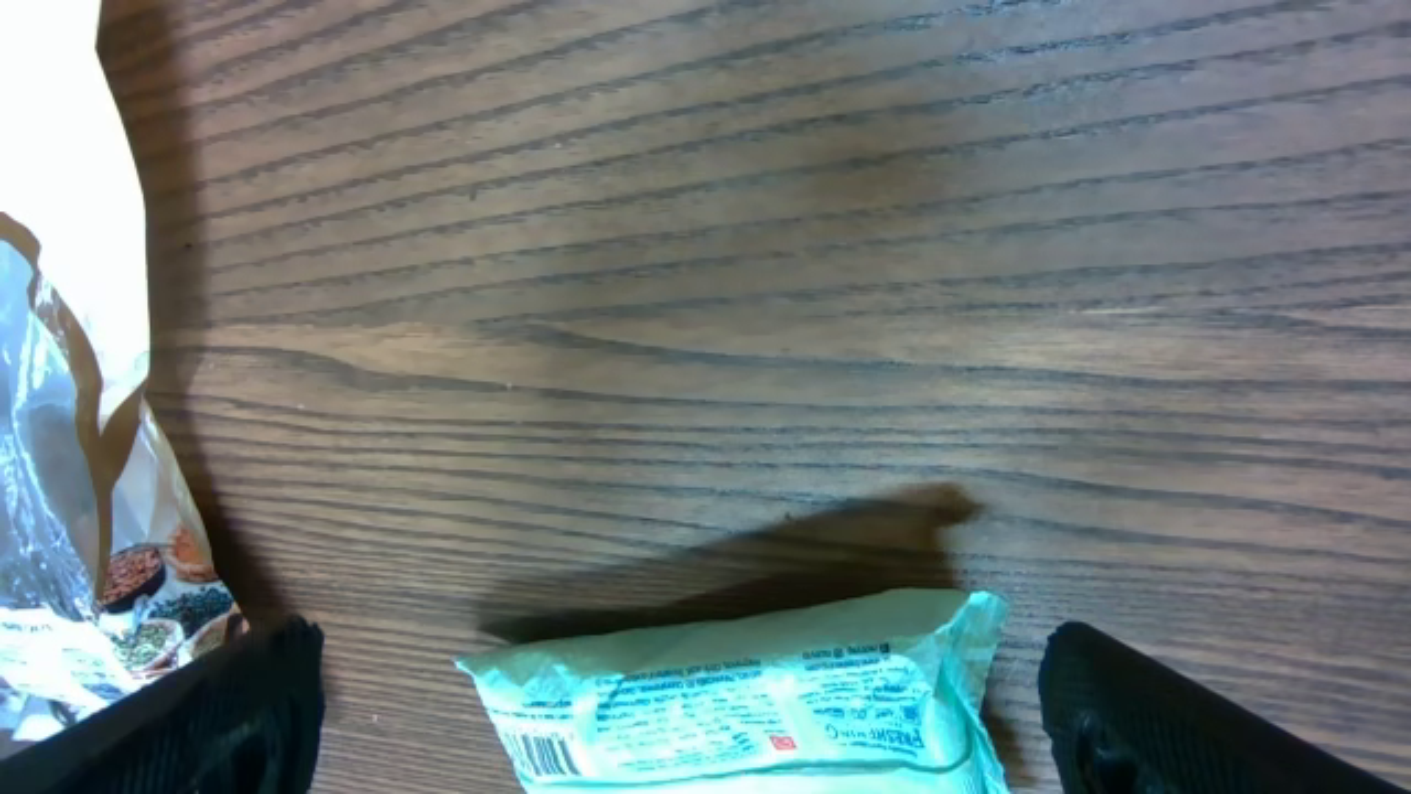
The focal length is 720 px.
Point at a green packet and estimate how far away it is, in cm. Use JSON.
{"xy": [810, 702], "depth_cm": 14.0}
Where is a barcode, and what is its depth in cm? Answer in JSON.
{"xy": [541, 753], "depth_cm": 16.1}
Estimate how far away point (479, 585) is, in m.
0.18
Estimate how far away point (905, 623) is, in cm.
13.3
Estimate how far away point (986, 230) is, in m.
0.13
